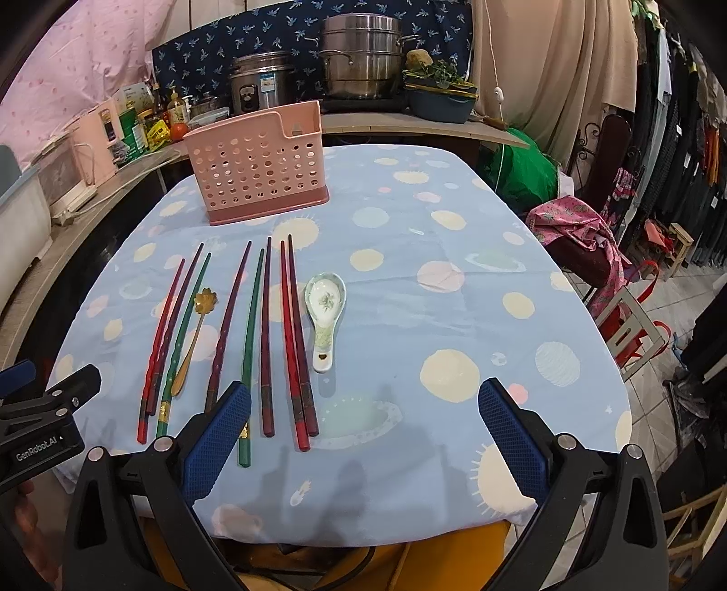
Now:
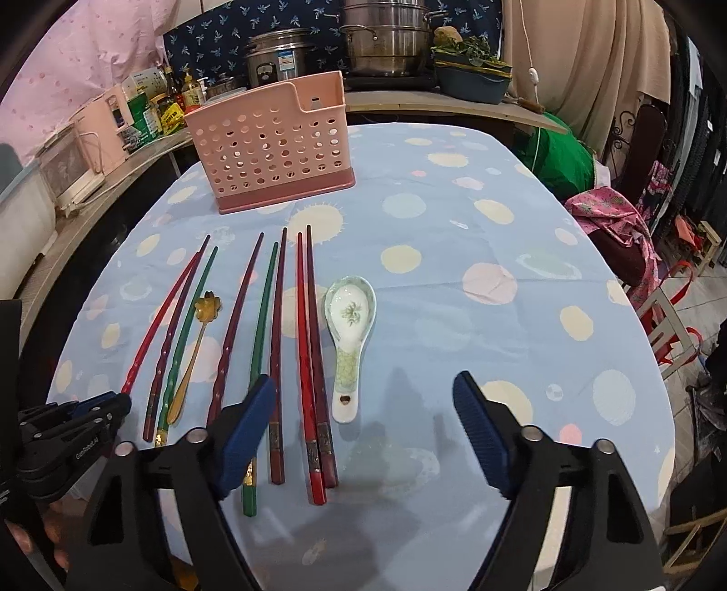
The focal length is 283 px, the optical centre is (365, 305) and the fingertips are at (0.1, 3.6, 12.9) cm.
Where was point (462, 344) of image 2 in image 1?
[416, 322]
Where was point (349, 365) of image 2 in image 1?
[325, 336]
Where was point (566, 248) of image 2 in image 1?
[513, 247]
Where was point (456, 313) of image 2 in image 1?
[412, 300]
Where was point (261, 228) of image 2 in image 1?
[249, 237]
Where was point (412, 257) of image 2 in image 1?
[376, 258]
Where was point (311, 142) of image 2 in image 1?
[292, 164]
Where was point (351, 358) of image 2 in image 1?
[326, 331]
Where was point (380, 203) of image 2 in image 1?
[350, 215]
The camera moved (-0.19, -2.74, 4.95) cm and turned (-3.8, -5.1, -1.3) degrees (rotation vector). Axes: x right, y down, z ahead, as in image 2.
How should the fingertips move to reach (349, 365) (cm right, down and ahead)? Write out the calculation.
Match in image 1: (325, 336)
Lens distortion: small
Without the rotation = (325, 336) rotated by (3.8, 5.1, 1.3) degrees = (350, 316)
Disparity in y = 316 - 365 = -49 px
Pixels from centre = 316 - 305 = 11 px
Depth = (focal length * move down - pixels from centre * move ahead) / disparity = (283 * (-2.74) - 11 * 4.95) / (-49) = (-775.42 - 54.45) / (-49) = -829.87 / (-49) = 16.9 cm
Right of the camera = (x - centre x) * depth / focal length = (349 - 365) * 16.9 / 283 = -1.0 cm
Down from the camera = (y - centre y) * depth / focal length = (365 - 305) * 16.9 / 283 = 3.6 cm
From the fingertips = (right, down, depth) - fingertips = (-1.0, 3.6, 16.9) - (0.1, 3.6, 12.9) = (-1.1, 0.0, 4.0) cm
Between the fingers? no
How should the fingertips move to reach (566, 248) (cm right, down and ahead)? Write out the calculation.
Match in image 1: (513, 247)
Lens distortion: too large to triangulate
Depth by eye ≈ 24.3 cm
Right of the camera ≈ 21.6 cm
Down from the camera ≈ -6.2 cm
From the fingertips = (right, down, depth) - fingertips = (21.6, -6.2, 24.3) - (0.1, 3.6, 12.9) = (21.5, -9.8, 11.4) cm
Between the fingers? no
